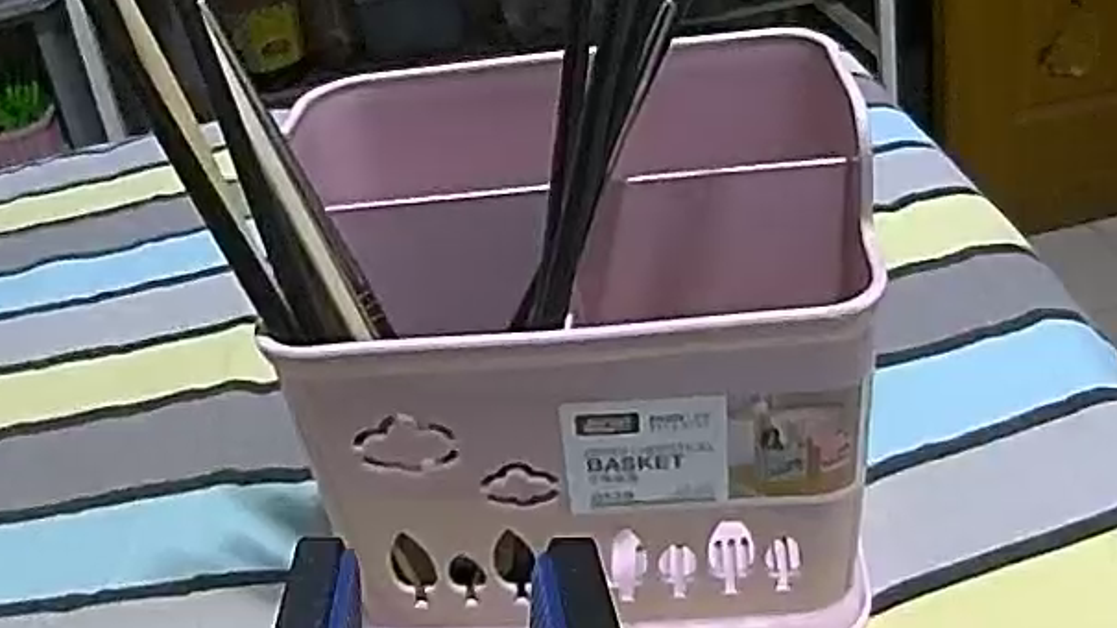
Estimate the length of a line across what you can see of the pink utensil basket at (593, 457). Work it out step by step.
Physical size ≈ 13.8 cm
Opposite edges: (275, 371), (874, 338)
Size in pixels = √((874 - 275)² + (371 - 338)²) = 600 px
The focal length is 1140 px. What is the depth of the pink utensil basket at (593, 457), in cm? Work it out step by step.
Depth = focal length · physical size / size in pixels = 1140 · 13.8 / 600 = 26.2 cm
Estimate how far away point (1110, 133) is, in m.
1.582
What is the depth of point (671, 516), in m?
0.273
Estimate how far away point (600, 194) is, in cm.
25.5
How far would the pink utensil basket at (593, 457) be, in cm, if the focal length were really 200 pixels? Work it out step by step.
Depth = focal length · physical size / size in pixels = 200 · 13.8 / 600 = 4.6 cm
